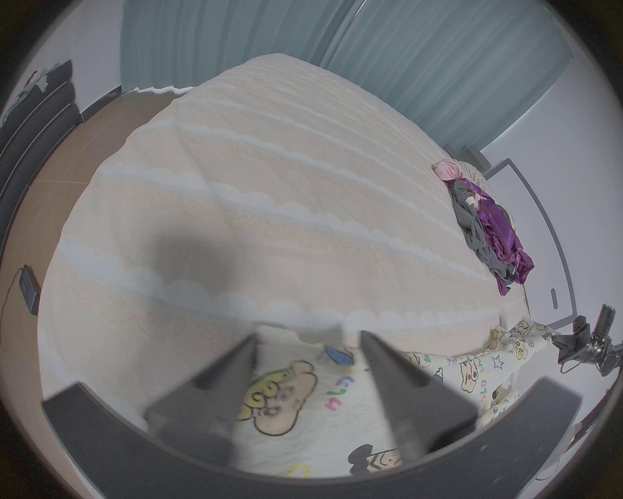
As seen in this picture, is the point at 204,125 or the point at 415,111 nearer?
the point at 204,125

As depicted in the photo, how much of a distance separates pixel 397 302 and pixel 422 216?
0.159 metres

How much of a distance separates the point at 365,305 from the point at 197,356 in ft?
0.363

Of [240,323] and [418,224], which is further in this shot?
[418,224]

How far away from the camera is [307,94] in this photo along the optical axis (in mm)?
278

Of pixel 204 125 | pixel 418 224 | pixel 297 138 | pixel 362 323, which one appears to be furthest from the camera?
pixel 418 224

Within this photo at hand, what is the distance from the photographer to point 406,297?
13.7 centimetres

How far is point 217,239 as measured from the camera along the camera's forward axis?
3.80 inches

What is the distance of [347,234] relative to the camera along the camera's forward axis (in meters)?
0.140

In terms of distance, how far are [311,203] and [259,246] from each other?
6.1cm

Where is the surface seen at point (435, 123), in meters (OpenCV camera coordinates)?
(1.080, -1.091, 1.032)

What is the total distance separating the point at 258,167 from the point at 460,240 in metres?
0.367

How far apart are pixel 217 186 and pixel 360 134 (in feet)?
0.907

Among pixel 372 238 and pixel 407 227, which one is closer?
pixel 372 238

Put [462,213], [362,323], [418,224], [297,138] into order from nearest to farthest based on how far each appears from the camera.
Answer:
[362,323] < [297,138] < [418,224] < [462,213]

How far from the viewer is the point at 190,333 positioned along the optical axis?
70 millimetres

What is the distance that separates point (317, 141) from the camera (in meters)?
0.191

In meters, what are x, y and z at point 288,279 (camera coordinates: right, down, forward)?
(-0.014, 0.019, 0.103)

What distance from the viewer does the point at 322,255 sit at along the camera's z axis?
0.121 meters

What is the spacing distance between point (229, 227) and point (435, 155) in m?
0.847

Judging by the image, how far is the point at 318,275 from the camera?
113 mm

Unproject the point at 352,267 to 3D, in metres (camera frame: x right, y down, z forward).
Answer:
(0.032, 0.014, 0.127)

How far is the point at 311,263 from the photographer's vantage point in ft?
0.376
